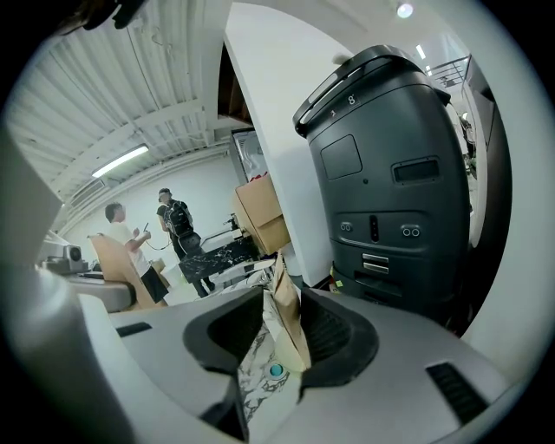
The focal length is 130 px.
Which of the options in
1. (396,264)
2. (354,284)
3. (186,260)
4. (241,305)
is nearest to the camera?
(241,305)

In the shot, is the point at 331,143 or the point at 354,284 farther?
the point at 354,284

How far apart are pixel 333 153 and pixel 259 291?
18.85 inches

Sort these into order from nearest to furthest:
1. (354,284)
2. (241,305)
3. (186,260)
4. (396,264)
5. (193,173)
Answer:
(241,305)
(396,264)
(354,284)
(186,260)
(193,173)

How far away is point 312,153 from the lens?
52.6 cm

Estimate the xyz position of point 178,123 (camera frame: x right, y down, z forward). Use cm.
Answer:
(-178.6, -176.3, 163.4)

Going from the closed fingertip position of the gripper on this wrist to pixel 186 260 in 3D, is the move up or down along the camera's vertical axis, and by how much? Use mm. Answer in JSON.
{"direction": "down", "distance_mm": 177}

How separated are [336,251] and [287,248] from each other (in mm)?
586

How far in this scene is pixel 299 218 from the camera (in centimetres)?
73.7

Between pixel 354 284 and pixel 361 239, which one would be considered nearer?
pixel 361 239

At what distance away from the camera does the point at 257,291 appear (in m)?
0.096

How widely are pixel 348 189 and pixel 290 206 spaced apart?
13.61 inches

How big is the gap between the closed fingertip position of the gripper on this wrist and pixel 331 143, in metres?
0.482

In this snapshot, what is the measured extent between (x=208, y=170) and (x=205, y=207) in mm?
935

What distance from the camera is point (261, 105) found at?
0.602 meters

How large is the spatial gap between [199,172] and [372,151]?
3.525 meters

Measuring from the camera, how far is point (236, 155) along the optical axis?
4.926 feet

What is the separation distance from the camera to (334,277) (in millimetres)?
669

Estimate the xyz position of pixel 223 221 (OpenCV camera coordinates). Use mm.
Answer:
(-1393, -36, 3117)

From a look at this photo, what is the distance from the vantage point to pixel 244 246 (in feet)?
2.747

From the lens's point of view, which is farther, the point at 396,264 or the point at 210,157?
the point at 210,157

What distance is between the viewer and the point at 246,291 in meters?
0.093

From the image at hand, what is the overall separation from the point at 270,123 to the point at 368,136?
0.557 meters

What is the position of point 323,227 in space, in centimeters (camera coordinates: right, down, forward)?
(27.6, 2.9, 80.0)

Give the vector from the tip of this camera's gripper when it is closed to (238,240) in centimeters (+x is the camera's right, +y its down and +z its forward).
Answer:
(-25.8, 6.1, 71.0)

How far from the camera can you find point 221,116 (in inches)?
69.36

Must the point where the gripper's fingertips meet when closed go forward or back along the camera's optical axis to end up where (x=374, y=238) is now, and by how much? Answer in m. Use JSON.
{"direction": "forward", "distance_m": 0.274}
